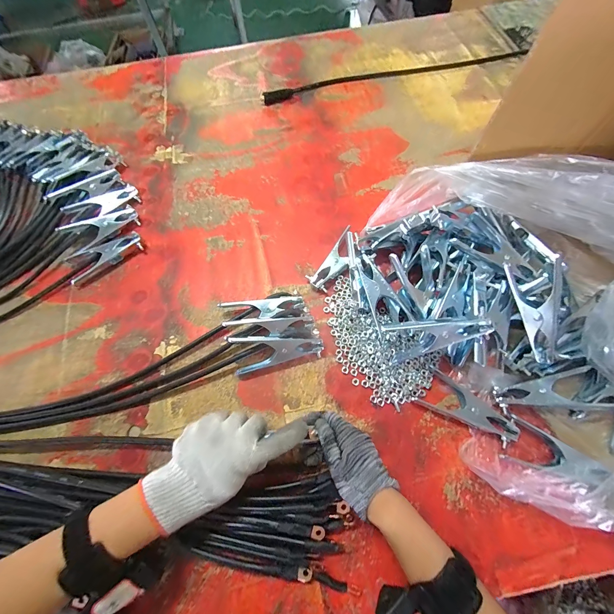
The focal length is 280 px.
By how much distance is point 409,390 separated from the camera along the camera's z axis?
1.329 feet

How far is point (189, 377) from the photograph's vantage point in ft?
1.421

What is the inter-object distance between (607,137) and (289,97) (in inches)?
24.34

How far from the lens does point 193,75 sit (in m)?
0.748

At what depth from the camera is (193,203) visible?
0.581 meters

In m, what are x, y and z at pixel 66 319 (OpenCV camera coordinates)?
(-0.416, 0.022, 0.483)

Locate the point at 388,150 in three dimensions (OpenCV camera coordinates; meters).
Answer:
(0.178, -0.340, 0.608)

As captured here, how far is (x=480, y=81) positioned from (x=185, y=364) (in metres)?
0.918

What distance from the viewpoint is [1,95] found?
0.771 m

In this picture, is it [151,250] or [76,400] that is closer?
[76,400]

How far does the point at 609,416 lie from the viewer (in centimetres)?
37.5

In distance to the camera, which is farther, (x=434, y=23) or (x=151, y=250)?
(x=434, y=23)

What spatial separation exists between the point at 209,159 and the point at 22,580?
2.249ft

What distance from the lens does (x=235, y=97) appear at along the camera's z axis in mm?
706

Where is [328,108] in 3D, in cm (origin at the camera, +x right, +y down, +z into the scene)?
(5.2, -48.0, 67.2)

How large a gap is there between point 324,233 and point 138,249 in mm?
350

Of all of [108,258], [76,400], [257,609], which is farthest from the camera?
[108,258]

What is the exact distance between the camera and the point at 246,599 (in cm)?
33.1

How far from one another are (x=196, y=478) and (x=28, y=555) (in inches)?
6.03

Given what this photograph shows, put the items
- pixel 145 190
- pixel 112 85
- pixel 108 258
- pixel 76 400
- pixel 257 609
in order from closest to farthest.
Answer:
1. pixel 257 609
2. pixel 76 400
3. pixel 108 258
4. pixel 145 190
5. pixel 112 85

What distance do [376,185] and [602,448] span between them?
0.539 m

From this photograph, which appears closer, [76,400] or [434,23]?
[76,400]

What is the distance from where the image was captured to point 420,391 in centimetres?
40.6
